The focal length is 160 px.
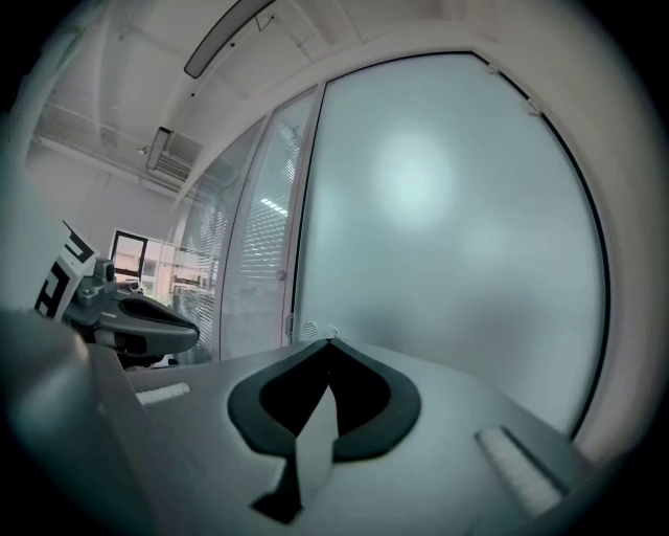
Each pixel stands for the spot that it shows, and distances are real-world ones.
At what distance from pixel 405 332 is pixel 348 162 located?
0.48 meters

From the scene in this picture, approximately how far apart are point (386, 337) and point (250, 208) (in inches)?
27.15

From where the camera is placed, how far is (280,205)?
0.52 m

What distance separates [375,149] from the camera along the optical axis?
398 millimetres

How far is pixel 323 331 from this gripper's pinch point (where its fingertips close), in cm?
29.8

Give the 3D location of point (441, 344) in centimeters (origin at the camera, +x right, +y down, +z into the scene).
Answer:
(21.1, 15.9, 25.0)

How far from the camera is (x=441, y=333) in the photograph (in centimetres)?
25.5

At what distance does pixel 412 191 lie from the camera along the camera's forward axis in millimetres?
331

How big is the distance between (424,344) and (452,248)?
0.20 meters

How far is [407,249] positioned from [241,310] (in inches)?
22.71

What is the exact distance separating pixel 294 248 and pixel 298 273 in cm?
7.4

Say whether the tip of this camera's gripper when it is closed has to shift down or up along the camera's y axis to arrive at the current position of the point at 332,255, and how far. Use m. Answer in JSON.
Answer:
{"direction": "up", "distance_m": 0.071}

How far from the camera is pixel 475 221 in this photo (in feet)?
0.84

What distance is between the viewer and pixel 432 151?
0.32 metres

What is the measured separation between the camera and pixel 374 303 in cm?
33.2

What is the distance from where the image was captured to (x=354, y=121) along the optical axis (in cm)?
45.9

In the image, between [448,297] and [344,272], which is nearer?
[448,297]

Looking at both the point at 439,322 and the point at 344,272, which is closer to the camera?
the point at 439,322

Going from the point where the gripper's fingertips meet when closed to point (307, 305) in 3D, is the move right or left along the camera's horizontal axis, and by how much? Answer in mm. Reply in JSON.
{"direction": "left", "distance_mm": 61}

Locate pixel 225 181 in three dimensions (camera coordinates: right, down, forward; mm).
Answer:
(-723, -546, 871)

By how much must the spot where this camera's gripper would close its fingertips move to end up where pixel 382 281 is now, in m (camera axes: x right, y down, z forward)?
(0.114, -0.013, 0.226)

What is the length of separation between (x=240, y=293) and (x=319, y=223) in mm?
400

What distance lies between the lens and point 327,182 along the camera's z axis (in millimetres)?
461

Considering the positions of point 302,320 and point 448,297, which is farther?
point 302,320

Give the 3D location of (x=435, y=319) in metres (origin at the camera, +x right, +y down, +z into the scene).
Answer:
(0.200, 0.111, 0.266)
